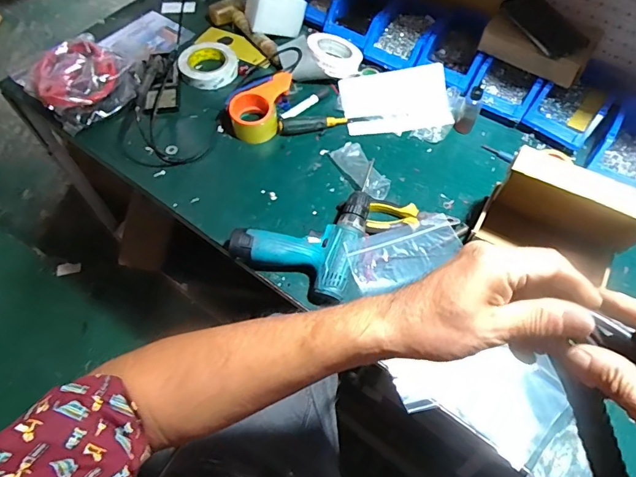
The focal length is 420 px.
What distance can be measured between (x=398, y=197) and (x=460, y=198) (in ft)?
0.362

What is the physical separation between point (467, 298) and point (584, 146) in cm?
67.7

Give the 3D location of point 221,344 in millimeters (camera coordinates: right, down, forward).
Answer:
(-74, 81, 321)

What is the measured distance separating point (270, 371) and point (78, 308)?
1.251 m

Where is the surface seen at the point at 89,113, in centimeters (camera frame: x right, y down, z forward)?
(-43.4, -23.8, 80.0)

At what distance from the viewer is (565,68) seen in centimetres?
75.5

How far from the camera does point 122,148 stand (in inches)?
30.94

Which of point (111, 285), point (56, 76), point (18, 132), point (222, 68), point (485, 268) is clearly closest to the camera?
point (485, 268)

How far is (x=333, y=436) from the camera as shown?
614 mm

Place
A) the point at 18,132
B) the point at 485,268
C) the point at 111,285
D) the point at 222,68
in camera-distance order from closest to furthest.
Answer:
the point at 485,268
the point at 222,68
the point at 111,285
the point at 18,132

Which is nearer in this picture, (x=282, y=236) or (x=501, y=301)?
(x=501, y=301)

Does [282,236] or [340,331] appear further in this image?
[282,236]

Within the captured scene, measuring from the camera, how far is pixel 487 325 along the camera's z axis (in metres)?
0.278

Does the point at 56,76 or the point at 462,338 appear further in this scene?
the point at 56,76

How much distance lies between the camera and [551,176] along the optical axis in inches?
22.58

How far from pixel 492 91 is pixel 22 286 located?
4.831 ft

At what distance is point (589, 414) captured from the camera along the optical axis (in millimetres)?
301

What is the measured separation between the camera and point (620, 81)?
804 mm

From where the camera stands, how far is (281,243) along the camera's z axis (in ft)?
2.109

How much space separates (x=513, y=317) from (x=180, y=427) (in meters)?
0.256

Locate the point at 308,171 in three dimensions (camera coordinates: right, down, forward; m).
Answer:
(-0.018, -0.124, 0.777)

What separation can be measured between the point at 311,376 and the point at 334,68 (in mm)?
716

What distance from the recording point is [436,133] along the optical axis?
0.817 m
